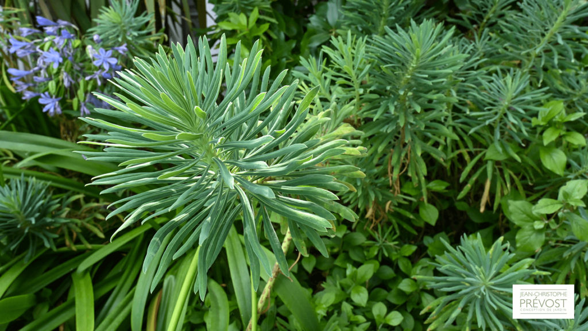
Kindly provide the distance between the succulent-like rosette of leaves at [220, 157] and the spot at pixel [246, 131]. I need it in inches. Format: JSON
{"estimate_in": 1.2}

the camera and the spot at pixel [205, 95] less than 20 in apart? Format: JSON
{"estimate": true}

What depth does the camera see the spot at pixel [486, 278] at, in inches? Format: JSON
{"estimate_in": 18.5}

